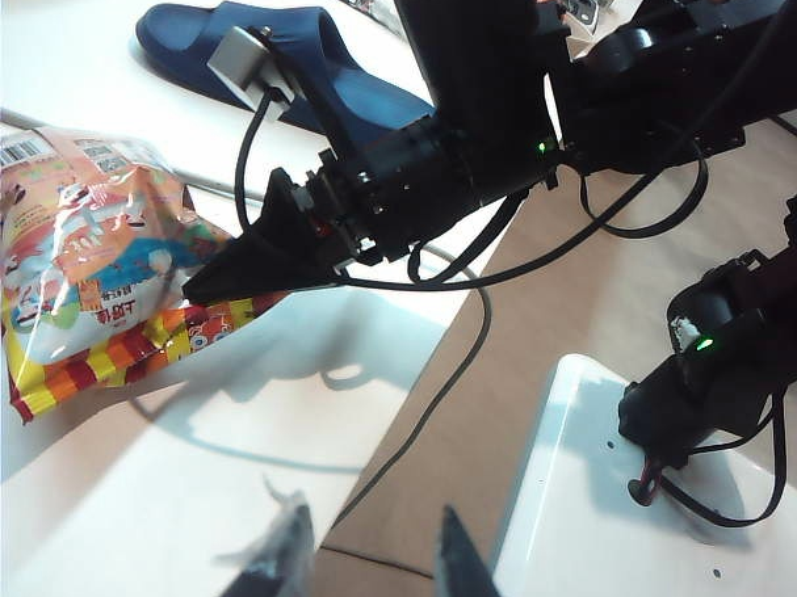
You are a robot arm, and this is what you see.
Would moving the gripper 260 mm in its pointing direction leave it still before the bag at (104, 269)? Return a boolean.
false
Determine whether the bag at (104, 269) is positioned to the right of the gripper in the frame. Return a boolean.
false
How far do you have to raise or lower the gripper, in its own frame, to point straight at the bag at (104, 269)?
down by 38 mm
